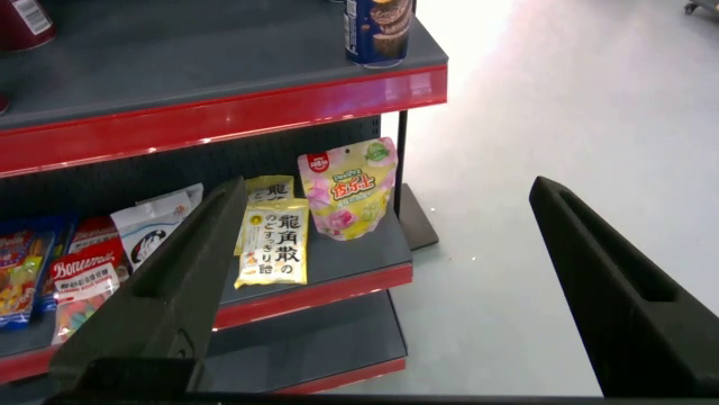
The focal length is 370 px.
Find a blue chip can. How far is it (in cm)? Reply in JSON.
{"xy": [378, 18], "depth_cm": 34.6}
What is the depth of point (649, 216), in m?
1.493
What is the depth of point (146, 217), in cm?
72.5
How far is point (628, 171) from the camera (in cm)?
163.9
